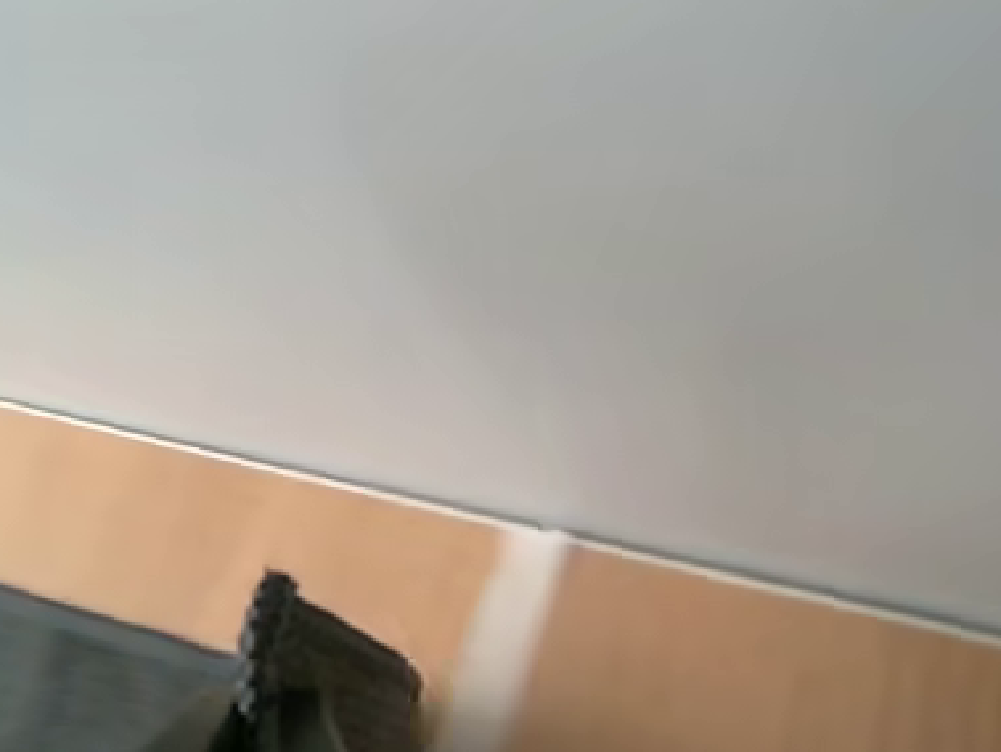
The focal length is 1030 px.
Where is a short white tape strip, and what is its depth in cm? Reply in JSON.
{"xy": [501, 647], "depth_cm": 20.4}
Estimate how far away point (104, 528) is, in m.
0.242
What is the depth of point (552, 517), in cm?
21.6
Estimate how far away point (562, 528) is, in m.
0.219
